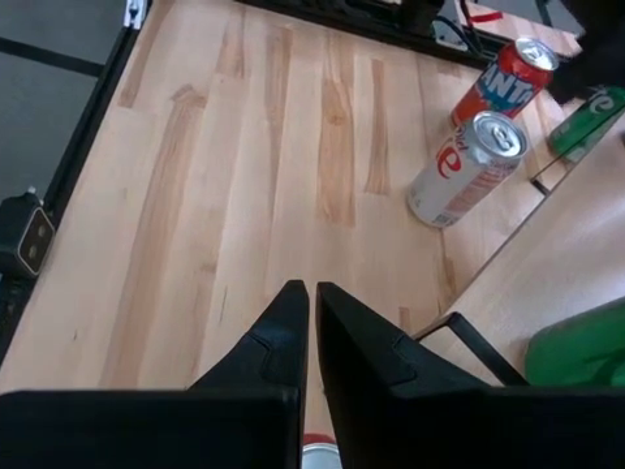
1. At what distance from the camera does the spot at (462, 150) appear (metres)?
approx. 0.391 metres
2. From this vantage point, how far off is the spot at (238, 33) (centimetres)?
approx. 54.3 centimetres
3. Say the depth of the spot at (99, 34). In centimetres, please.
approx. 158.2 centimetres
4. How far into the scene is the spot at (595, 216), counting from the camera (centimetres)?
approx. 33.6 centimetres
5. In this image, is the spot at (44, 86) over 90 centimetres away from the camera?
yes
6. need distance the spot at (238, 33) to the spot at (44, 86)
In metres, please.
approx. 1.211 metres
